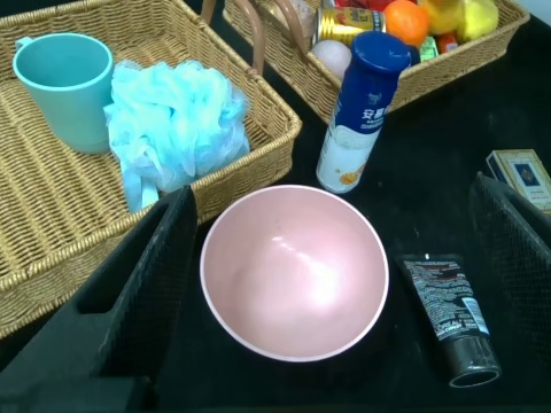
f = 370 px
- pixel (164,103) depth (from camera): 32 centimetres
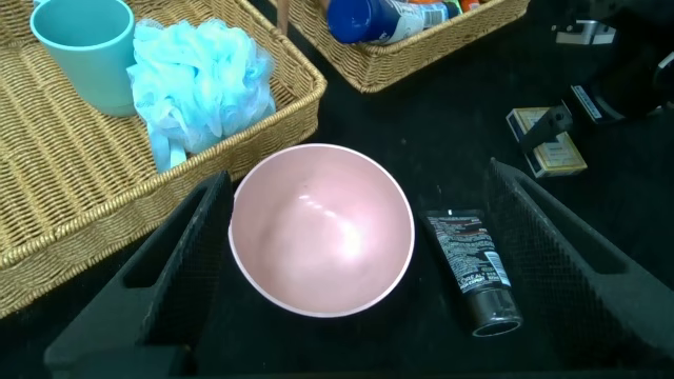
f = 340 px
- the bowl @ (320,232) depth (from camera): 33 centimetres
